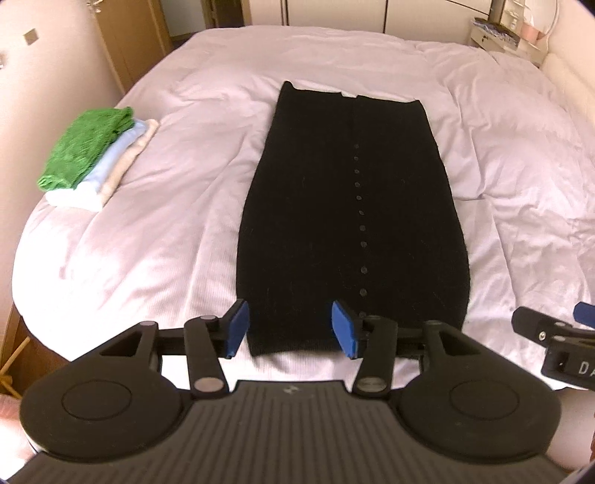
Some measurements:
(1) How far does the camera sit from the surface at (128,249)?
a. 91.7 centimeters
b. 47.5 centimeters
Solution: b.
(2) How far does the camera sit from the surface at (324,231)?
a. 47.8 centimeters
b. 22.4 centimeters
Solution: a.
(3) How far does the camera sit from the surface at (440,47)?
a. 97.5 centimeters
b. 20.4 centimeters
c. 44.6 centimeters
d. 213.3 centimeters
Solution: a.
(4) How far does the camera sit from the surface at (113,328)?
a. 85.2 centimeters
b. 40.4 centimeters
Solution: b.
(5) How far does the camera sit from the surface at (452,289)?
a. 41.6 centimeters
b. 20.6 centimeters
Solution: a.
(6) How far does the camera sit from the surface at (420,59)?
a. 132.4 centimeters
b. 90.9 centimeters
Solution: b.
